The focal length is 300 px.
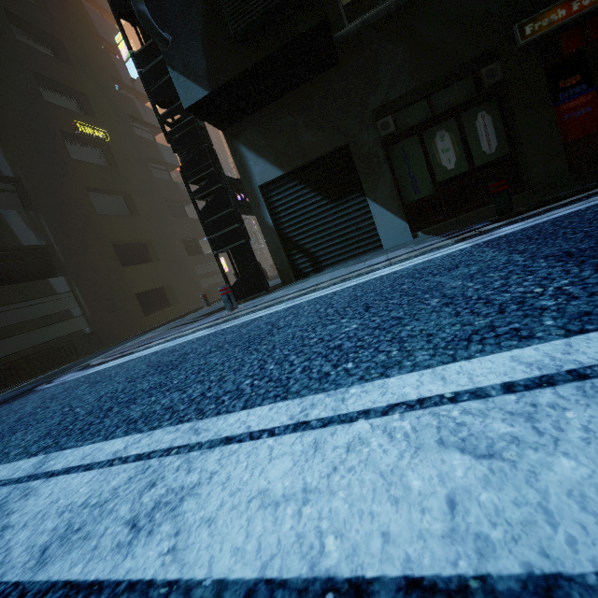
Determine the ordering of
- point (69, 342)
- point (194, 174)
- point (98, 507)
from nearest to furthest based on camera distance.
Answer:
point (98, 507) < point (194, 174) < point (69, 342)

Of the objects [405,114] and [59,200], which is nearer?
[405,114]

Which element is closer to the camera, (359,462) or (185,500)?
(359,462)

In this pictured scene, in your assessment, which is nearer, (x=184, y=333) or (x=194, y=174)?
(x=184, y=333)

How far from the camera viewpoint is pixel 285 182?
23.7 ft

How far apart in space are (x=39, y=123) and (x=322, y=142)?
1596 centimetres

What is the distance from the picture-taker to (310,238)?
290 inches

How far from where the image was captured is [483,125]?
20.3 feet

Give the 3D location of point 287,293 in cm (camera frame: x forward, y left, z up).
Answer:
(546, 21, 9)

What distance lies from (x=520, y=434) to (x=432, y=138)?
24.0ft

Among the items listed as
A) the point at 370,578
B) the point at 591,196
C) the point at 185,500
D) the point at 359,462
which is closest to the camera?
the point at 370,578

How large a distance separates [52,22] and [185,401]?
2604cm

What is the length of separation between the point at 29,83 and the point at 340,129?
17.6m

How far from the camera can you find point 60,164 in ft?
48.4

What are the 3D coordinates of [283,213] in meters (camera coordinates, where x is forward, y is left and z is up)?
(7.40, 0.38, 2.12)

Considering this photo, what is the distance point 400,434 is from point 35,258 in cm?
1674

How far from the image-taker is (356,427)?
3.23 feet

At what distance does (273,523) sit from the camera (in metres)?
0.76

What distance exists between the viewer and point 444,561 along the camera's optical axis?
0.55 metres

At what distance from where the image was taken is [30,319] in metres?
11.6

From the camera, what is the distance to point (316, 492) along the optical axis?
790mm

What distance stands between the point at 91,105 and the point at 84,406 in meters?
22.1

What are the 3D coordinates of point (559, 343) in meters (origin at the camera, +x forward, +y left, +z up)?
(1.01, -0.88, -0.15)
